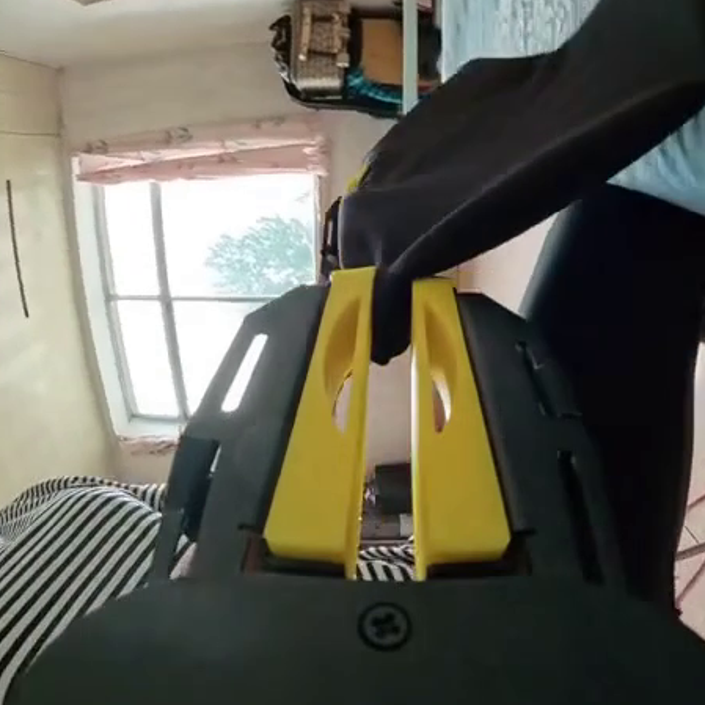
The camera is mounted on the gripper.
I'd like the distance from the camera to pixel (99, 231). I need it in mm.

4206 mm

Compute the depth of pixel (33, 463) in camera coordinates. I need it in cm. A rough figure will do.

373 cm

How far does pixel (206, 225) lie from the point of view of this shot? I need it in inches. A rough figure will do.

162 in

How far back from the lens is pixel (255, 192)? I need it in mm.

3935 mm

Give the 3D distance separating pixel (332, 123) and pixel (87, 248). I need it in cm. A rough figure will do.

289 cm

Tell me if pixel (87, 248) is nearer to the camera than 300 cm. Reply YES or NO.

NO

